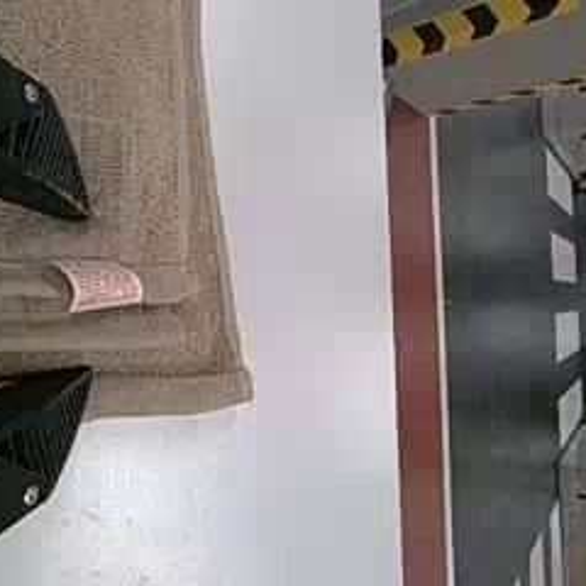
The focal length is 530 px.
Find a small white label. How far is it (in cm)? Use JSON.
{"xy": [106, 284], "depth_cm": 20.0}
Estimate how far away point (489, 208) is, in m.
3.925
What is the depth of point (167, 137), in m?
0.235
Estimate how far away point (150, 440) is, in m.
0.236
